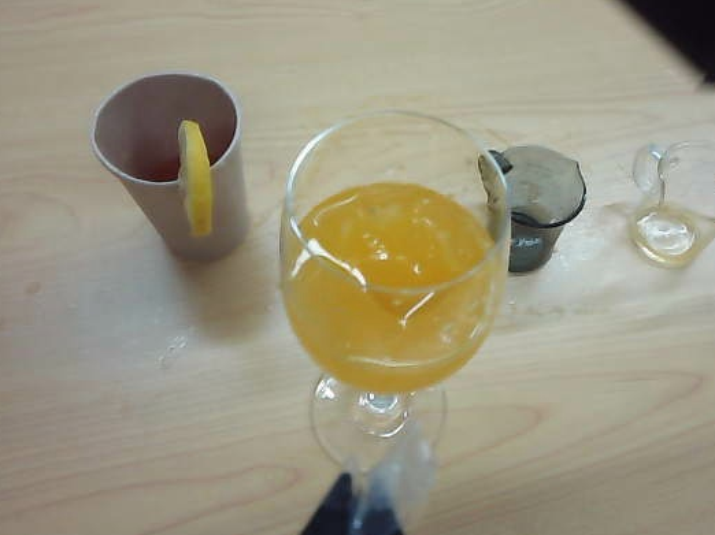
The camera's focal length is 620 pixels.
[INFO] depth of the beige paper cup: 346 millimetres.
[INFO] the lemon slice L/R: Left.
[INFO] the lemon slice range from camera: 271 millimetres.
